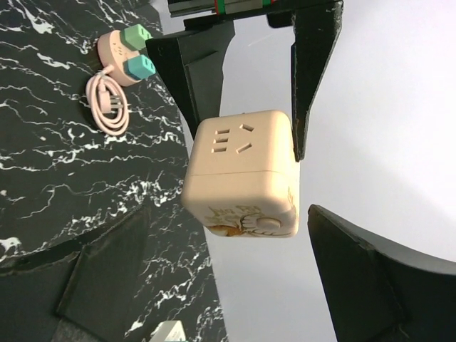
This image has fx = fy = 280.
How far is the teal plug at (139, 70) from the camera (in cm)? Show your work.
Actual size ≈ 4.2 cm
Edges: (134, 57), (143, 78)
Size in pixels = √((143 - 134)² + (78 - 57)²) = 23 px
Distance from the camera = focal length · actual size / size in pixels = 280 · 4.2 / 23 = 51.1 cm
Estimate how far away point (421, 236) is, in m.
0.63
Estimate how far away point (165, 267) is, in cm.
56.9
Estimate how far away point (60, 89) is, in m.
0.41
